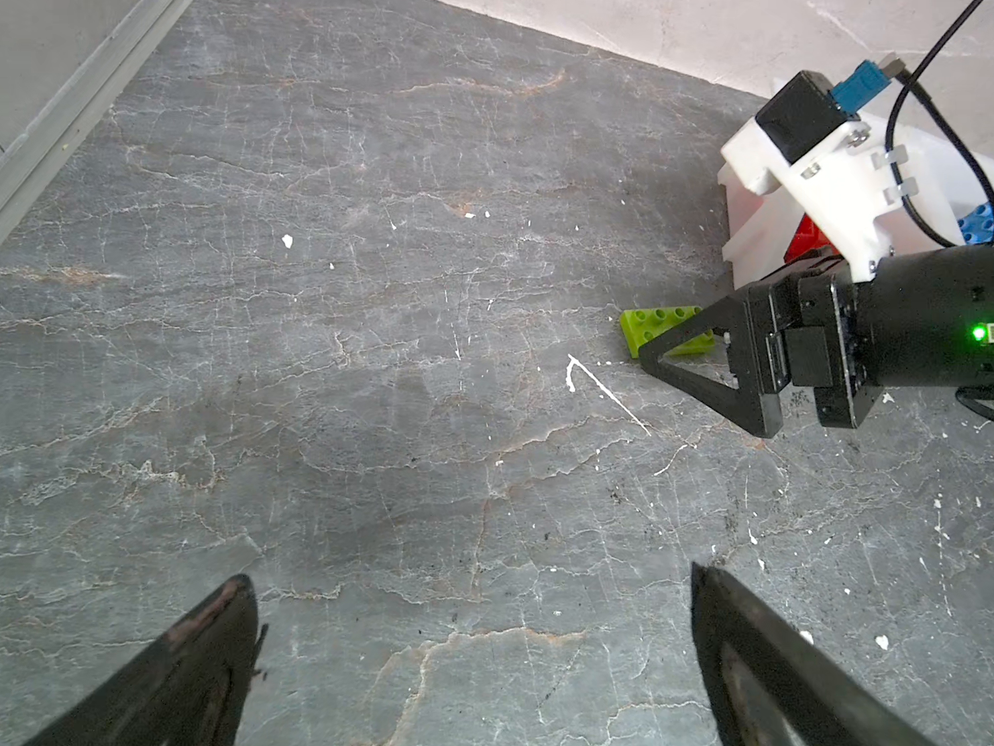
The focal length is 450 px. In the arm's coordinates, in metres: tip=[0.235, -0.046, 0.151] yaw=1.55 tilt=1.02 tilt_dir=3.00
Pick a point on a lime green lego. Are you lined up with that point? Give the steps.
Lime green lego: at (636, 325)
Spot straight below the gripper: (422, 626)
Gap right in the picture: about 0.138 m
Gap up in the picture: about 0.169 m
Picture right, in the arm's axes = (cos(yaw), sin(yaw)) = (cos(1.55), sin(1.55)) = (0.021, 1.000)
Picture up, in the arm's axes = (-sin(yaw), cos(yaw)) = (-1.000, 0.021)
Move = gap right * picture right + gap up * picture up = 0.138 * (0.021, 1.000) + 0.169 * (-1.000, 0.021) = (-0.166, 0.142) m
Target = tip + move = (0.235, -0.046) + (-0.166, 0.142) = (0.069, 0.096) m
Length of the move = sqrt((-0.166)^2 + 0.142^2) = 0.218 m
Lined up (within 0.02 m)? 0.218 >= 0.02, so no
